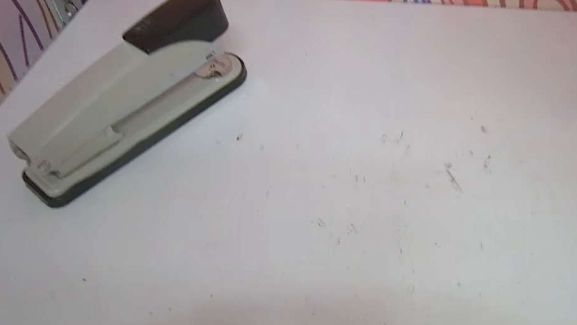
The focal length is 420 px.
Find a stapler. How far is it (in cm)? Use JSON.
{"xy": [163, 75], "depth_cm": 26.1}
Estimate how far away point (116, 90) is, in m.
0.241
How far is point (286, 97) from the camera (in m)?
0.307
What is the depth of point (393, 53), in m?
0.346
